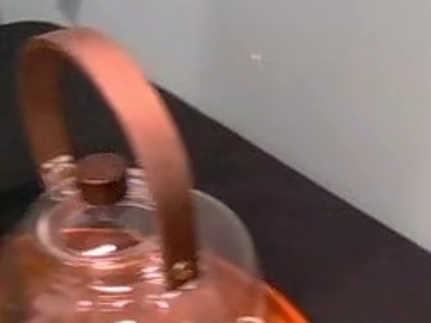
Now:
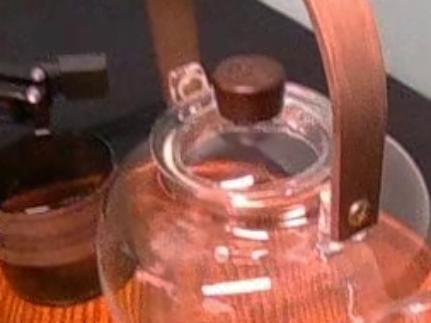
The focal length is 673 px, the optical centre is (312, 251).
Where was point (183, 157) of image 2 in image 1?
[55, 232]
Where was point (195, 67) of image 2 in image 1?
[65, 158]
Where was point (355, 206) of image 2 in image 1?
[179, 266]
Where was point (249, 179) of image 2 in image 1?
[109, 247]
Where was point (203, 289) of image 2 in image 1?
out of view
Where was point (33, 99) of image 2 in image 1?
out of view
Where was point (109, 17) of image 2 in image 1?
out of view
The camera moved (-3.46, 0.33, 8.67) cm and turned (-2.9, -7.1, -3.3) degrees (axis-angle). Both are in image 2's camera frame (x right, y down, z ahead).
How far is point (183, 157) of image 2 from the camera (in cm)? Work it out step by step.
In image 1: (55, 232)
Lens distortion: small
Without the rotation = (55, 232) rotated by (2.9, 7.1, 3.3) degrees = (148, 187)
Shift in x = 148 - 183 = -35 px
Pixels from centre = 148 - 312 = -164 px
Depth = (focal length * move right - pixels from centre * move ahead) / shift = (673 * (-3.46) - (-164) * 8.67) / (-35) = (-2328.58 - (-1421.88)) / (-35) = -906.7 / (-35) = 25.9 cm
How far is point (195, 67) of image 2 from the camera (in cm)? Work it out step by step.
In image 1: (65, 158)
Lens distortion: small
Without the rotation = (65, 158) rotated by (2.9, 7.1, 3.3) degrees = (161, 116)
Shift in y = 116 - 67 = 49 px
Pixels from centre = 116 - 251 = -135 px
Depth = (focal length * move down - pixels from centre * move ahead) / shift = (673 * 0.33 - (-135) * 8.67) / 49 = (222.09 - (-1170.45)) / 49 = 1392.54 / 49 = 28.4 cm
